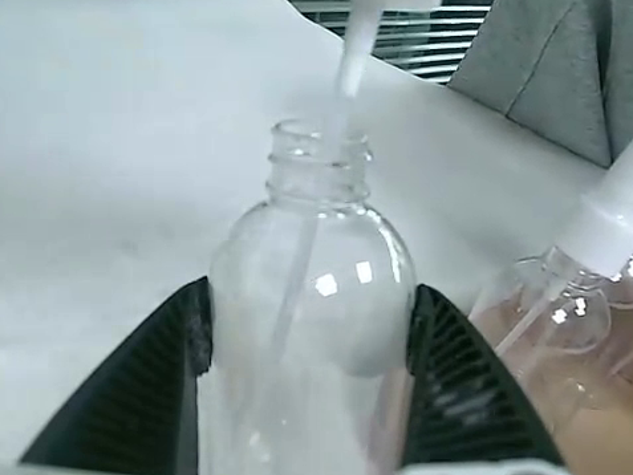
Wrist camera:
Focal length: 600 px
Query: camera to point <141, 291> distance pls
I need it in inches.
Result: 11.6 in from the camera.
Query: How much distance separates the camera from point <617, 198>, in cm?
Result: The camera is 17.3 cm from point <617, 198>.
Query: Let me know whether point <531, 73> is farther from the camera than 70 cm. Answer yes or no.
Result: no
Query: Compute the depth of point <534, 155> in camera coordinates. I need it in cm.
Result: Around 52.1 cm.
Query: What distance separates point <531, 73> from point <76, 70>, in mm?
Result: It's about 341 mm.
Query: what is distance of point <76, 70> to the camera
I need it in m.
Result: Maybe 0.443 m.
